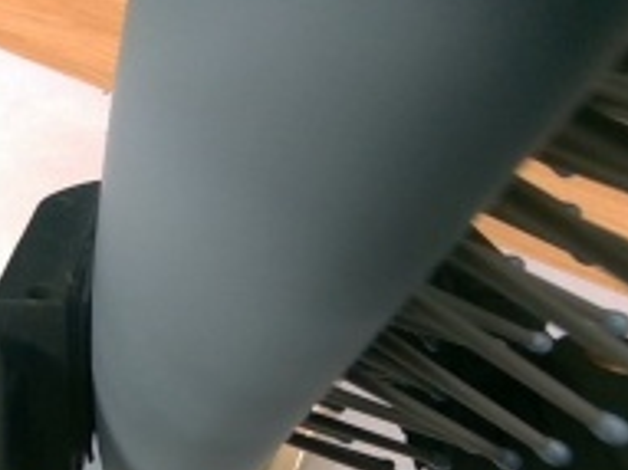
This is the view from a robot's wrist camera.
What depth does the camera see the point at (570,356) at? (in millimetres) It's 78 millimetres away.
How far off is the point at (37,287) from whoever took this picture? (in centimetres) About 7.7 centimetres from the camera.
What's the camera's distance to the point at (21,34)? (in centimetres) 41.6 centimetres or so.
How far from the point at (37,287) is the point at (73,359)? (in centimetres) About 0.9 centimetres apart.
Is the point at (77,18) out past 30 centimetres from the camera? Yes.
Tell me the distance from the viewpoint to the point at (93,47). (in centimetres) Depth: 40.8 centimetres.
